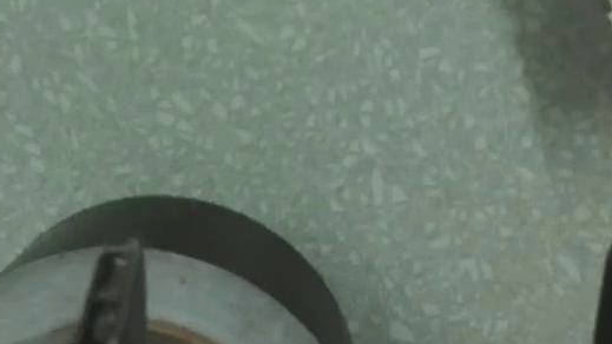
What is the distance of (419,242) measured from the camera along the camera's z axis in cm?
25.2

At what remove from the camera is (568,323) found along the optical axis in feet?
0.838

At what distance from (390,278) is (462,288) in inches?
0.80

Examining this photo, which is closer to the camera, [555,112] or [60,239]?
[60,239]

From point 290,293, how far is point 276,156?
50mm

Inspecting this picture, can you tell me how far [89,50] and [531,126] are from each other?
0.125 metres

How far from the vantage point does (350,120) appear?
246 millimetres

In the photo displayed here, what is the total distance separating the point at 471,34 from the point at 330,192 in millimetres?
58

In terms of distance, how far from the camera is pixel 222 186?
0.822 feet

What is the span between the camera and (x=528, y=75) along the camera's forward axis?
0.794 ft

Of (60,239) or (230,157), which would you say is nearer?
(60,239)

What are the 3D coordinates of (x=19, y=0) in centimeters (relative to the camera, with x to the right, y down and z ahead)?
(-8.2, -4.9, 24.1)

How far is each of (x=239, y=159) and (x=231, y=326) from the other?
0.068 m

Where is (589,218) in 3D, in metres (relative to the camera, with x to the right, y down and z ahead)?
(0.077, 0.013, 0.249)

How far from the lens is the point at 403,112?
245 mm

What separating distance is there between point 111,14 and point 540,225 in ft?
0.440

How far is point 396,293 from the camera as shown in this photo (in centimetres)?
25.6

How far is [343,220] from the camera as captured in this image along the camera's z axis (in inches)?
9.90

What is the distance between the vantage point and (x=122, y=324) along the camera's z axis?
0.418 ft

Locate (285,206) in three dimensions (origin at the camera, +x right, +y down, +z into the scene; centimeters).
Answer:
(-0.6, 1.0, 25.1)
